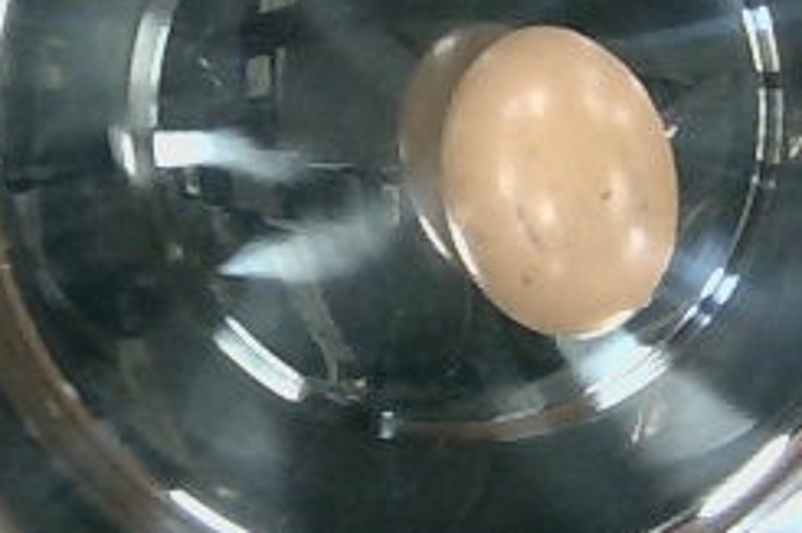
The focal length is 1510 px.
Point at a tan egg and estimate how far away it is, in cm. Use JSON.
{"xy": [561, 197], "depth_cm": 25.8}
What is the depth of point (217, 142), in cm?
29.7
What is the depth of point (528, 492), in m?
0.299
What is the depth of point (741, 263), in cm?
30.5
